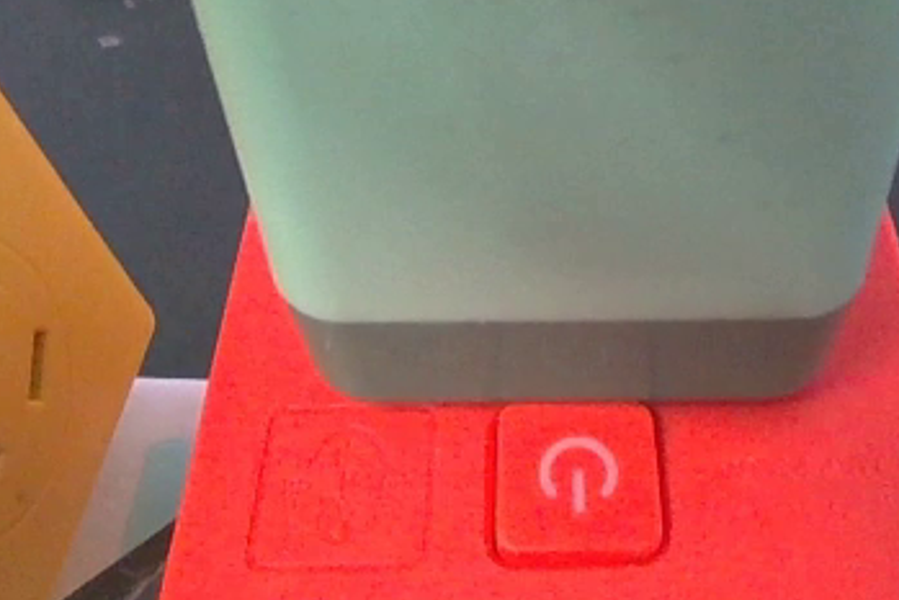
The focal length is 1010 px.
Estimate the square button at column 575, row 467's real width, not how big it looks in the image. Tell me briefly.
I'd estimate 1.2 centimeters.
